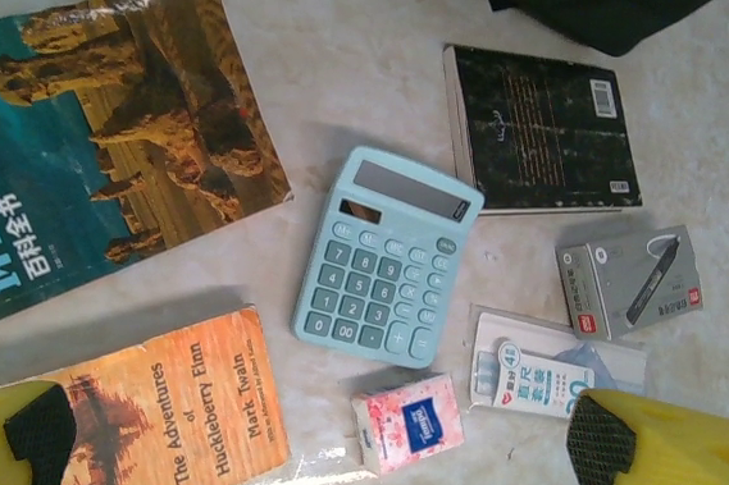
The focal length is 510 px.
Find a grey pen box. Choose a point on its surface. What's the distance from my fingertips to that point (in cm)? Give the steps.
Where the fingertips would meet: at (319, 410), depth ≈ 9.4 cm
Grey pen box: at (627, 283), depth ≈ 44.7 cm
Forward = object depth − fingertip depth = 44.7 − 9.4 = 35.3 cm
Right of the fingertips ≈ 27.8 cm
Down from the fingertips ≈ 1.6 cm
Distance = √(forward² + right² + down²) = √(35.3² + 27.8² + 1.6²) = 45.0 cm
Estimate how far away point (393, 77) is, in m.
0.420
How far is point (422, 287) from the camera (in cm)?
37.9
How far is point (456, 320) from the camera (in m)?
0.413
